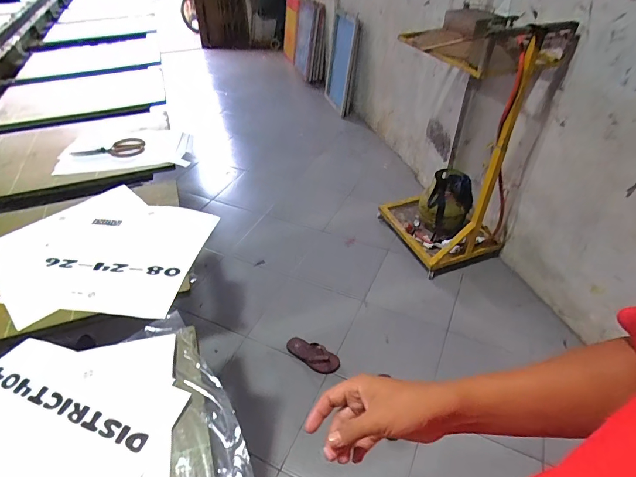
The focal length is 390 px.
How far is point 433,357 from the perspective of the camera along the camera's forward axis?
1.697 meters

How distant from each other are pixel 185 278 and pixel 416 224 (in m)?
1.498

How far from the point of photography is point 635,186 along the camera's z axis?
4.236 ft

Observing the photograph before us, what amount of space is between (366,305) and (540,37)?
113.9 centimetres

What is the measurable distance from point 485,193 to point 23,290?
5.388 ft

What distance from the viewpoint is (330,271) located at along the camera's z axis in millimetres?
2077

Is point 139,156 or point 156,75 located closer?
point 139,156

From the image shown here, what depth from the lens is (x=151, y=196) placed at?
3.046 feet

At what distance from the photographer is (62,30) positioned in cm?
213.3

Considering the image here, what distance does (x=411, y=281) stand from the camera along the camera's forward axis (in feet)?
6.124

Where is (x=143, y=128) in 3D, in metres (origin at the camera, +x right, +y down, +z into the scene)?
(-0.538, -0.340, 1.185)

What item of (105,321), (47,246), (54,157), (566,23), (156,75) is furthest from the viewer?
(156,75)

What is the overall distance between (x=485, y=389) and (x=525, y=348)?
1563 millimetres

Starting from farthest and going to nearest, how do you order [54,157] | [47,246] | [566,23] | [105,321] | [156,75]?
[156,75] → [566,23] → [54,157] → [47,246] → [105,321]

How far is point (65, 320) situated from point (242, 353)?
103.3 cm

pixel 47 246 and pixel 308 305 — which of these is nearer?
pixel 47 246

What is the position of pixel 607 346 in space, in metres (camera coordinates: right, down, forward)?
(0.294, 0.109, 0.391)

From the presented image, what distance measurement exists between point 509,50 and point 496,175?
1.707 ft

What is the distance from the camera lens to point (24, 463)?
19.11 inches

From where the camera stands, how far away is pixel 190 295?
5.694 ft

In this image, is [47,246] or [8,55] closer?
[47,246]

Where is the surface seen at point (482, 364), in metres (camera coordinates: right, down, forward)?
(0.729, 0.557, 1.708)

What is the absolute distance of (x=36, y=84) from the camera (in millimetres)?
1415
